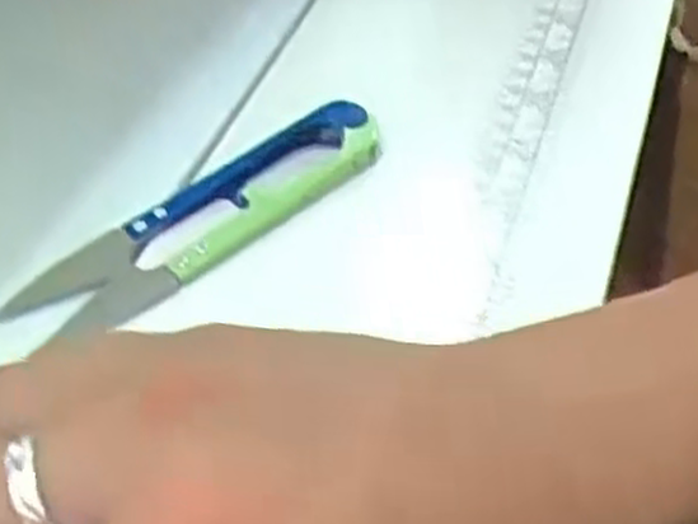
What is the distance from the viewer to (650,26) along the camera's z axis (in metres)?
0.57

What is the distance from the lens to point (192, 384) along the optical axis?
6.78 inches

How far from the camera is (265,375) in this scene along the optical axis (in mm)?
171

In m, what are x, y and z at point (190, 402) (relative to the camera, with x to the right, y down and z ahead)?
(-0.027, 0.024, 0.169)

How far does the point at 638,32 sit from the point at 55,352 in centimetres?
46.2

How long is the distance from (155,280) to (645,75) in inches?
17.50

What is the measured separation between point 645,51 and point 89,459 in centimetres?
50.2

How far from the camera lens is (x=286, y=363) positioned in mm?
174

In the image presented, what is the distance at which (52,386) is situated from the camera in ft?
0.58

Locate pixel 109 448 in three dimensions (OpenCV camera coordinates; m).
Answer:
(-0.039, 0.031, 0.163)

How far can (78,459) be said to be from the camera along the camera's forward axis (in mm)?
164

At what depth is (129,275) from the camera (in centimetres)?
26.0

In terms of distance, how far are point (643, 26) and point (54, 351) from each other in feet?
1.52

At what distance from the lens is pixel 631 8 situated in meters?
0.54

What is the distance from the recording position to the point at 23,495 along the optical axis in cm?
16.3

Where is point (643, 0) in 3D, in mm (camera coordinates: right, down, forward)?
(157, -140, 539)
